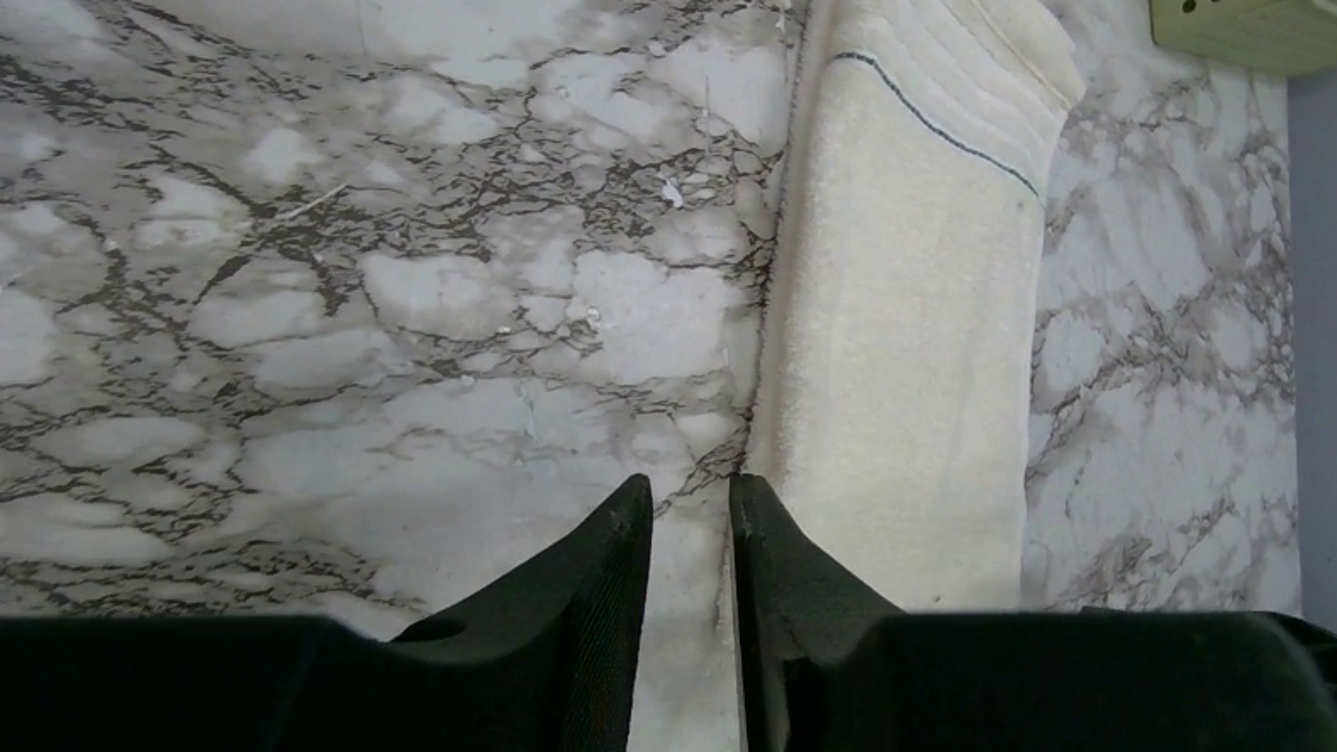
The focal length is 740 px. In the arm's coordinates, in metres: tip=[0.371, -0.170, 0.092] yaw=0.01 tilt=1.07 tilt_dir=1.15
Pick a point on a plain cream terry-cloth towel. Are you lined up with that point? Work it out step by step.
Plain cream terry-cloth towel: pixel (945, 87)
Where the gripper would land if lowered vertically: (528, 471)
Offset right in the image: about 0.165 m
Offset up in the image: about 0.151 m
Image right, in the arm's axes = (cos(yaw), sin(yaw)) = (cos(0.01), sin(0.01)) = (1.000, 0.010)
Image up, in the arm's axes = (-sin(yaw), cos(yaw)) = (-0.010, 1.000)
Move = offset right * image right + offset up * image up = 0.165 * (1.000, 0.010) + 0.151 * (-0.010, 1.000) = (0.163, 0.153) m
New position = tip + move = (0.371, -0.170) + (0.163, 0.153) = (0.534, -0.017) m
Distance to move = sqrt(0.163^2 + 0.153^2) = 0.224 m
Lined up (within 0.02 m)? 0.224 >= 0.02, so no
